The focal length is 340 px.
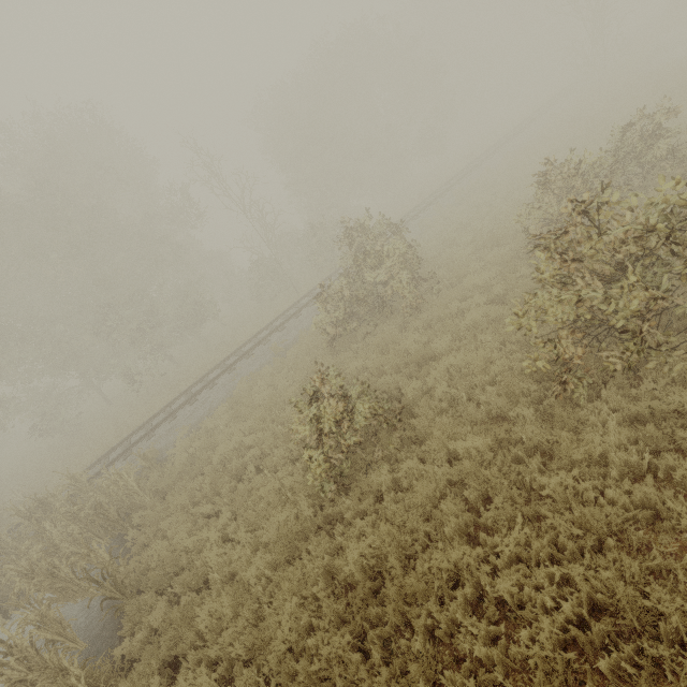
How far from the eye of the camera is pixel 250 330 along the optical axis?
2164 cm

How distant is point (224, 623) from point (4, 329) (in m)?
22.8

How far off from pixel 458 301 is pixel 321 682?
936 centimetres

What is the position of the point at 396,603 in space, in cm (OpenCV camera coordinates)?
(69, 337, 445)

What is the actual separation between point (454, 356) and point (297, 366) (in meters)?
6.55

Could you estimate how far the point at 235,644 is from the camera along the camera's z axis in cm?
518

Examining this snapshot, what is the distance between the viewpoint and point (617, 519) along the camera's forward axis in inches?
158

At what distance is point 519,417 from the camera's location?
624cm

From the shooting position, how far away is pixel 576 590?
3.96m

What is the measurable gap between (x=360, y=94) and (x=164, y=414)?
31611 mm

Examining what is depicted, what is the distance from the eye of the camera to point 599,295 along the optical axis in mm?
4344

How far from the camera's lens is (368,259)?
11859 millimetres

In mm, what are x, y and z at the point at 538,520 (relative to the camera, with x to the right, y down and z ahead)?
(2743, 2486, 4836)

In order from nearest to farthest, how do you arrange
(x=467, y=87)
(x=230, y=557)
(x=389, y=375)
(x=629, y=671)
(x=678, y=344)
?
(x=629, y=671), (x=678, y=344), (x=230, y=557), (x=389, y=375), (x=467, y=87)

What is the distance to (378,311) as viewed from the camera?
41.9 feet

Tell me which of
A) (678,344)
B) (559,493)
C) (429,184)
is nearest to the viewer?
(559,493)

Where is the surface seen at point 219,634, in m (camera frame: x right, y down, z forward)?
(-2.08, 4.88, 5.75)

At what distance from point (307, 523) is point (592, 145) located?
783 inches

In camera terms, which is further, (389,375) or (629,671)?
(389,375)

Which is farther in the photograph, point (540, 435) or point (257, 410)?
point (257, 410)

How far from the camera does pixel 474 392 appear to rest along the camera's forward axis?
731 centimetres

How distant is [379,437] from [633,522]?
4107 mm

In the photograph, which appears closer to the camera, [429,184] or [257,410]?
[257,410]
